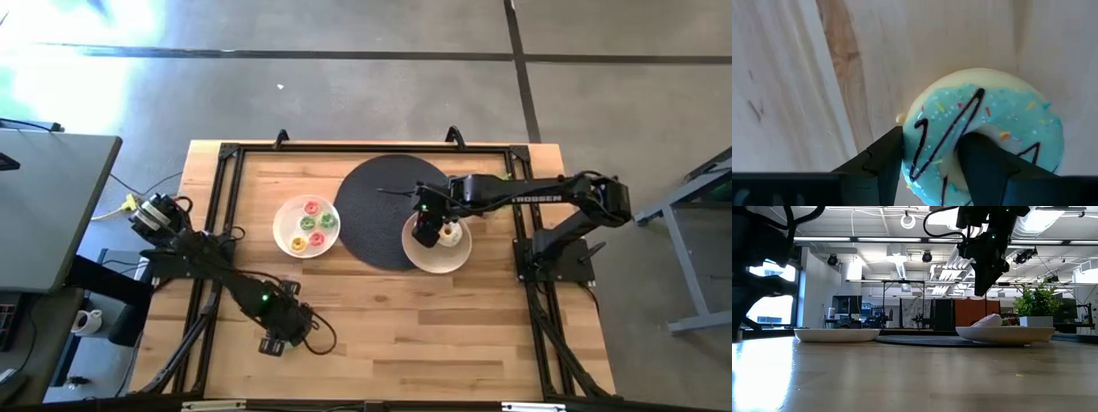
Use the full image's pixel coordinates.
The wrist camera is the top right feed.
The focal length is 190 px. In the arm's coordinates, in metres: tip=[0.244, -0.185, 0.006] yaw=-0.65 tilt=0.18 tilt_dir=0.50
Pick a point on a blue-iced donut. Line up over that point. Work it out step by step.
Blue-iced donut: at (990, 129)
Going straight down, the gripper lands at: (933, 137)
Offset right in the picture ≈ 0.025 m
Offset up in the picture ≈ 0.010 m
Picture right, in the arm's axes = (cos(yaw), sin(yaw)) = (cos(-0.65), sin(-0.65)) = (0.796, -0.605)
Picture up, in the arm's axes = (-sin(yaw), cos(yaw)) = (0.605, 0.796)
Move = offset right × picture right + offset up × picture up = 0.025 × (0.796, -0.605) + 0.010 × (0.605, 0.796) = (0.026, -0.007) m
New position = tip + move = (0.244, -0.185) + (0.026, -0.007) = (0.270, -0.192) m
Length of the move = √(0.026² + (-0.007)²) = 0.027 m
Lined up before moving (within 0.02 m)? 0.027 ≥ 0.02, so no
